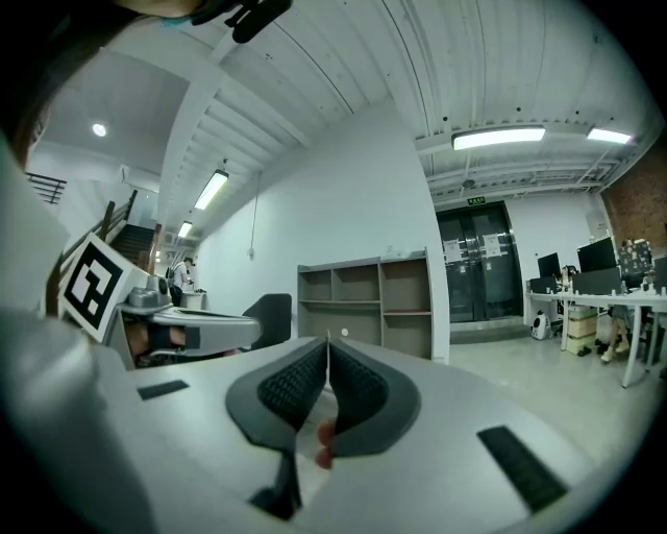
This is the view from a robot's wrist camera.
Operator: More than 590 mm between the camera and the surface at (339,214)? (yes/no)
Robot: Yes
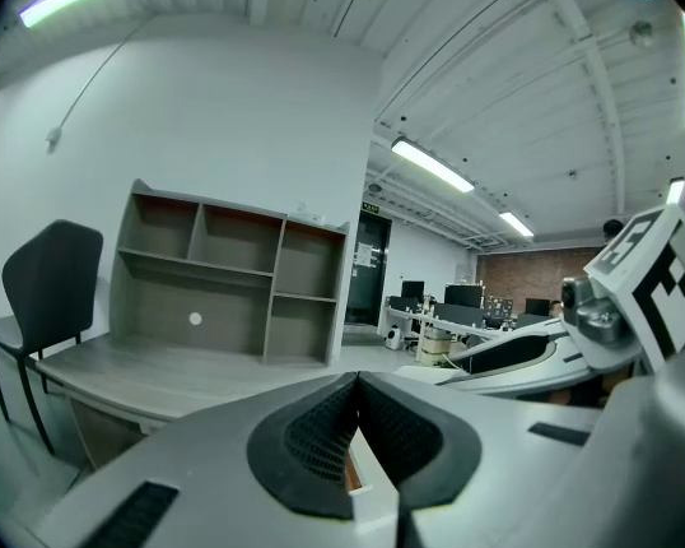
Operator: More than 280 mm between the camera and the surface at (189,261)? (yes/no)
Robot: Yes
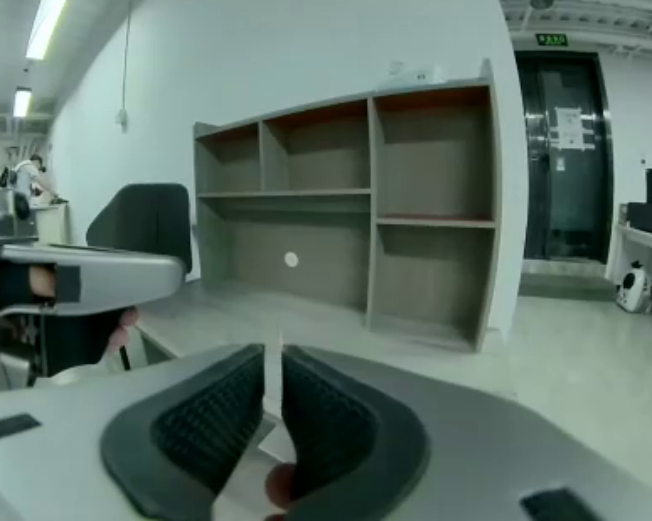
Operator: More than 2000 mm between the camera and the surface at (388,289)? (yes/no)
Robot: No
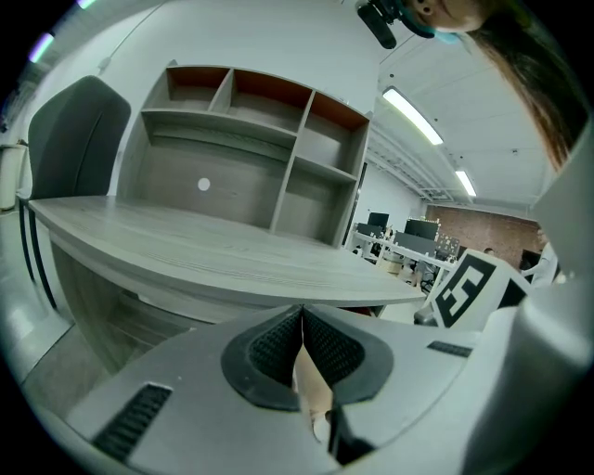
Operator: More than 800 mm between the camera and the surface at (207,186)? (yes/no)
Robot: No
